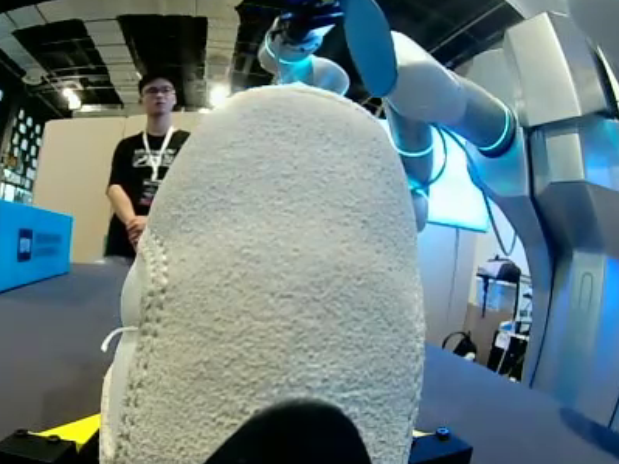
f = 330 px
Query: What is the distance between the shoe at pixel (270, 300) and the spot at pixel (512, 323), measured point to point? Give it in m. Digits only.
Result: 2.69
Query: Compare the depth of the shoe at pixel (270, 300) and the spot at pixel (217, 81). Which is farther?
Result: spot at pixel (217, 81)
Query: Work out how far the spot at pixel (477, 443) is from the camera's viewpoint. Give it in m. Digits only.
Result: 0.16
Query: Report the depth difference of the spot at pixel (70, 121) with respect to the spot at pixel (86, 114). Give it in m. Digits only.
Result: -2.81
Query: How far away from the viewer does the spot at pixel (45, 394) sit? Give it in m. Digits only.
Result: 0.13
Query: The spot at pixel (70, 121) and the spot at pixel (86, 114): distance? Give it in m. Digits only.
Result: 3.80
